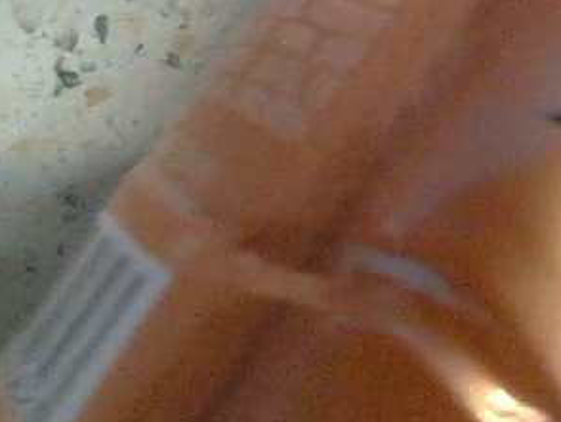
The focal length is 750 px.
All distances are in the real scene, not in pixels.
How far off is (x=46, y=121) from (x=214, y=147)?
0.03 metres

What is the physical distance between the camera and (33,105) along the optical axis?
3.31 inches

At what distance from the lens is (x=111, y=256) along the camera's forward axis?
6.8 cm

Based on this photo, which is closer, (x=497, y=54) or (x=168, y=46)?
(x=497, y=54)

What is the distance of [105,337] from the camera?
63 mm

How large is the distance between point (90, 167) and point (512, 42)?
5.4 centimetres

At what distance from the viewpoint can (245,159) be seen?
0.06 m

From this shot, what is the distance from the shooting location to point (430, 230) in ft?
0.17

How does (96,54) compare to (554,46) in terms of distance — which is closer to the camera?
(554,46)

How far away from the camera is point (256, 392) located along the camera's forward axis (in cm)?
5.4

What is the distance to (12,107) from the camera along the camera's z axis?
0.08 metres

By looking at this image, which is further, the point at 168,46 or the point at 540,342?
the point at 168,46

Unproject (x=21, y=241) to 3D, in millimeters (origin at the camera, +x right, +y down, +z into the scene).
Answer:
(-29, 3, 90)

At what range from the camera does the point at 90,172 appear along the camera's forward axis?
0.293 feet

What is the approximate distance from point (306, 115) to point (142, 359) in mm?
23

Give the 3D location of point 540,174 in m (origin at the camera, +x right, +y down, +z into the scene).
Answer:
(0.019, -0.003, 0.051)

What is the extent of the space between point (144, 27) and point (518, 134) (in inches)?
1.91

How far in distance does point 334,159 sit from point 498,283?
15 mm

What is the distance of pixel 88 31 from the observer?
0.08 metres

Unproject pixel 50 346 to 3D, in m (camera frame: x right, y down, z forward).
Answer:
(-0.020, 0.011, 0.068)
